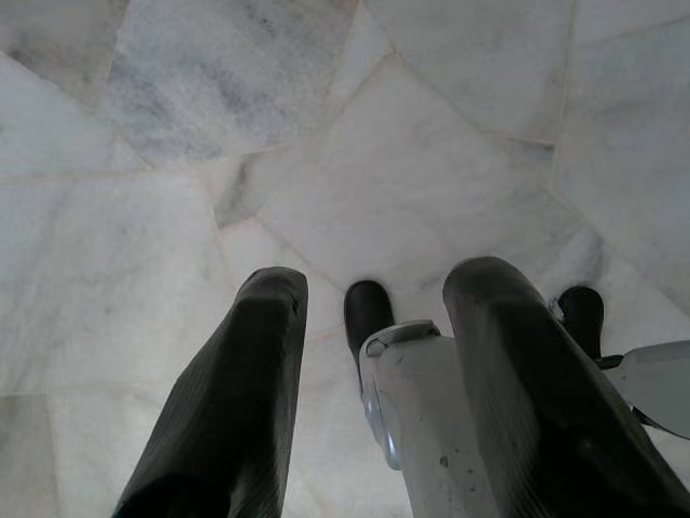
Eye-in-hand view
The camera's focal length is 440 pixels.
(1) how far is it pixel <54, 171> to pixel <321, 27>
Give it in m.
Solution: roughly 0.440 m
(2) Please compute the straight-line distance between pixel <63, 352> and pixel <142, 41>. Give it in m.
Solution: roughly 0.468 m
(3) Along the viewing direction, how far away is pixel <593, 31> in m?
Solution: roughly 0.634 m
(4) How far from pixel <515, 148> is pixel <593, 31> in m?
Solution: roughly 0.206 m
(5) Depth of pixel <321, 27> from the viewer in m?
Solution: roughly 0.622 m
